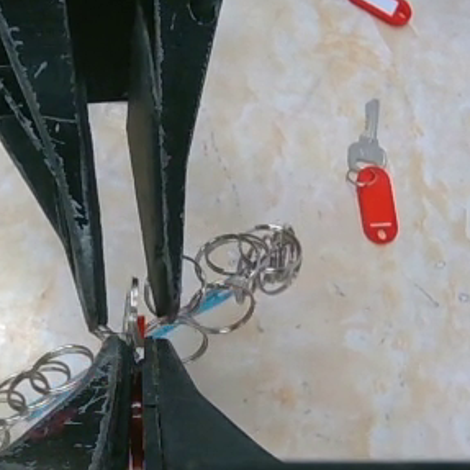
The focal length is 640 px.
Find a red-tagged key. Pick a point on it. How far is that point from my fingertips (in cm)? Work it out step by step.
Where the fingertips would meet: at (144, 353), depth ≈ 14.9 cm
Red-tagged key: at (377, 203), depth ≈ 39.1 cm
Ahead = object depth − fingertip depth = 39.1 − 14.9 = 24.2 cm
Right of the fingertips ≈ 13.6 cm
Down from the fingertips ≈ -5.8 cm
Straight-line distance = √(ahead² + right² + down²) = √(24.2² + 13.6² + (-5.8)²) = 28.4 cm
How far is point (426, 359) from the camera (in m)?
0.375
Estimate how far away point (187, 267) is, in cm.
36.8
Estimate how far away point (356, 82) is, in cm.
41.1
